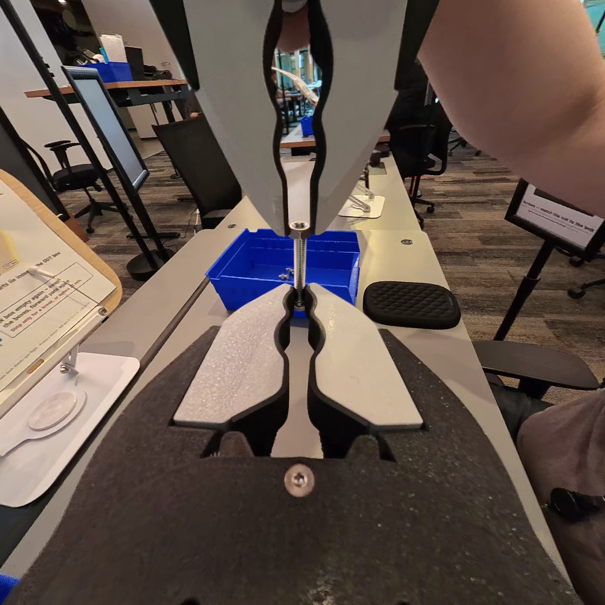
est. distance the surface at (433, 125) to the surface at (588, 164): 2.025 m
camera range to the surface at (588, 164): 0.225 m
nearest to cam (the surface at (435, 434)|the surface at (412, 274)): the surface at (435, 434)
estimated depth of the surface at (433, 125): 1.779 m
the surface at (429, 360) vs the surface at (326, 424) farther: the surface at (429, 360)
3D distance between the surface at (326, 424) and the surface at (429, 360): 0.423 m
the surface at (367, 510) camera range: 0.046 m
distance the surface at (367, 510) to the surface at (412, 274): 0.636 m
